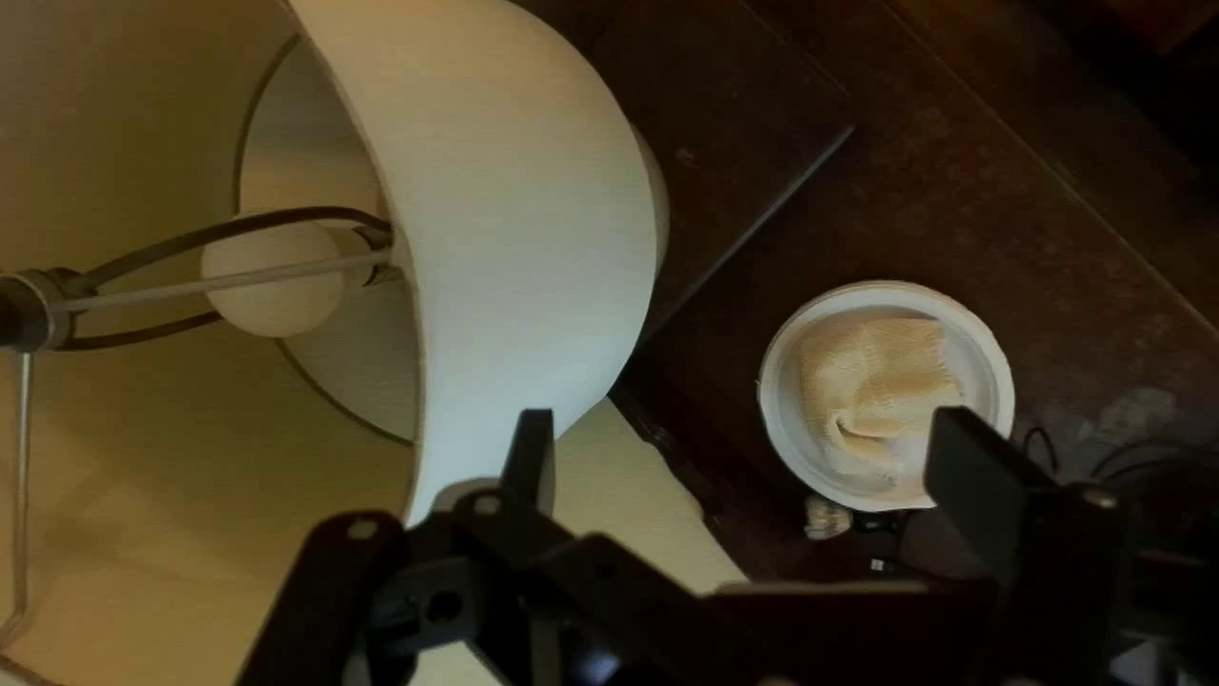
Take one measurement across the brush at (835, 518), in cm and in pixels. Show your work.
True size: about 5.4 cm
Opposite edges: (806, 517), (853, 519)
Size in the image = sqrt((853 - 806)^2 + (519 - 517)^2) = 47 px
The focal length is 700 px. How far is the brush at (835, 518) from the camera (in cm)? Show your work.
Depth = focal length * true size / size in the image = 700 * 5.4 / 47 = 80.4 cm
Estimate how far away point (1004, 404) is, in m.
0.714
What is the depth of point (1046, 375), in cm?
72.4
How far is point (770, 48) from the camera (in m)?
0.617
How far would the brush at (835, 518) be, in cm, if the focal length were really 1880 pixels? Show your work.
Depth = focal length * true size / size in the image = 1880 * 5.4 / 47 = 216.0 cm
